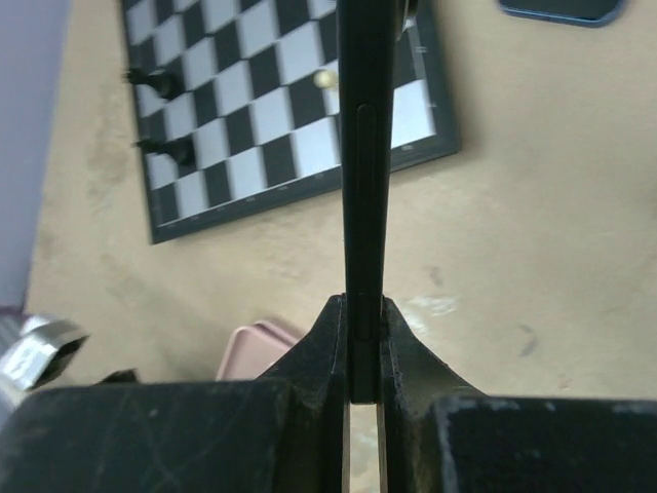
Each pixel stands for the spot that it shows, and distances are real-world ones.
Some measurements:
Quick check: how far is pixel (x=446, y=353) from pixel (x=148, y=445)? 10.7 inches.
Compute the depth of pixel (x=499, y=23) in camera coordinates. 10.3 inches.
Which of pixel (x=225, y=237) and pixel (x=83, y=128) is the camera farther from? Pixel (x=83, y=128).
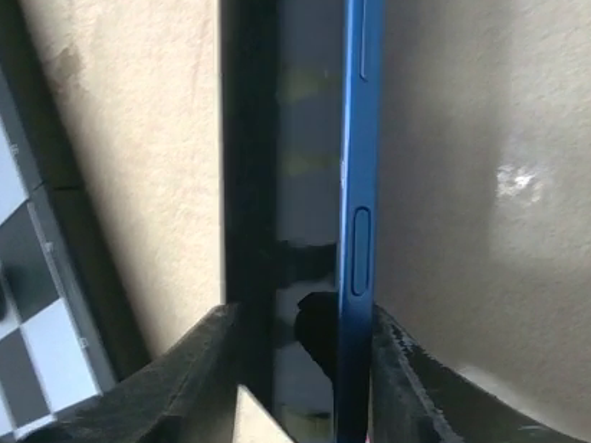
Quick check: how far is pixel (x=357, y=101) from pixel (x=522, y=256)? 2.0 inches.
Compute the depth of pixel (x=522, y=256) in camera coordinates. 5.2 inches.
